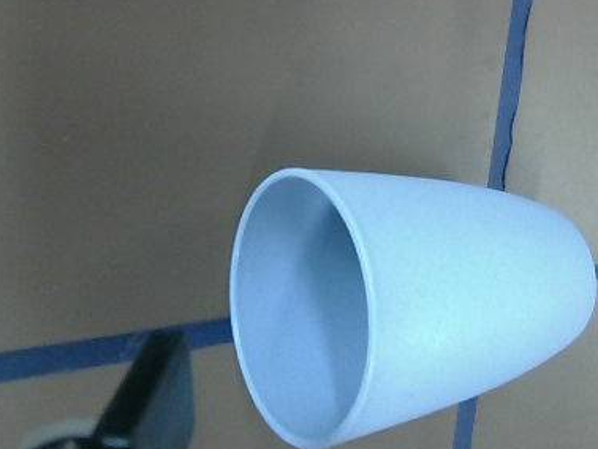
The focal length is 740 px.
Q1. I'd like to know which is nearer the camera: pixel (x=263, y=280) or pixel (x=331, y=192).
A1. Pixel (x=331, y=192).

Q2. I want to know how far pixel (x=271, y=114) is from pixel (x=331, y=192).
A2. 5.4 cm.

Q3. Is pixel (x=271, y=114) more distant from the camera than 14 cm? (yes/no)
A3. Yes.

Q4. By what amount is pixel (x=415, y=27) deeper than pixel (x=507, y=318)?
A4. 4.0 cm.

